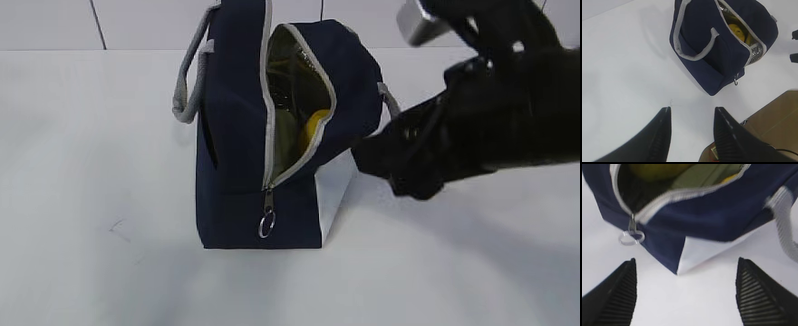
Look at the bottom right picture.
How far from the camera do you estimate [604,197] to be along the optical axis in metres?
0.218

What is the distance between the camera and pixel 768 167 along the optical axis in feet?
0.557

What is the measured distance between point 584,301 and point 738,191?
12.8 cm

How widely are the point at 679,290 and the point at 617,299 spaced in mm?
213

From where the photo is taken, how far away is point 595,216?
341mm

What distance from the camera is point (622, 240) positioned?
0.328 metres

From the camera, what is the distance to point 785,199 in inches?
6.48

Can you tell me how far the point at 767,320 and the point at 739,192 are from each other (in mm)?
106

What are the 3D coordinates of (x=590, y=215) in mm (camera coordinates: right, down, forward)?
(-150, -45, 341)

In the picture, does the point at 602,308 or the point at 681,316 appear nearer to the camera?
the point at 602,308

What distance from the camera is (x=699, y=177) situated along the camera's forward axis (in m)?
0.302

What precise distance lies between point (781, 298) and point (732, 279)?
0.230 m

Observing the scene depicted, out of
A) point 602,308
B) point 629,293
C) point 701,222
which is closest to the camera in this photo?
point 602,308

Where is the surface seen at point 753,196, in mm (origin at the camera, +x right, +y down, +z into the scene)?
(46, -35, 162)

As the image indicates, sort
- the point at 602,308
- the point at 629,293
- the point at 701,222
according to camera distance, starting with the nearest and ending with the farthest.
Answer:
the point at 602,308, the point at 629,293, the point at 701,222

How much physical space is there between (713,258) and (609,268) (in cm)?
14.3

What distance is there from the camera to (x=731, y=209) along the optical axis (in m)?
0.159

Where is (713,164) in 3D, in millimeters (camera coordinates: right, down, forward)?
(33, -113, 311)

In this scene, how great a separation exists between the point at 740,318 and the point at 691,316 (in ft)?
0.196

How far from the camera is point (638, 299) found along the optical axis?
0.297 metres

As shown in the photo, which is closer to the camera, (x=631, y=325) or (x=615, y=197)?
(x=615, y=197)

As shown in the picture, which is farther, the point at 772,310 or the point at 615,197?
the point at 615,197

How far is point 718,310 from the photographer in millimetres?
293
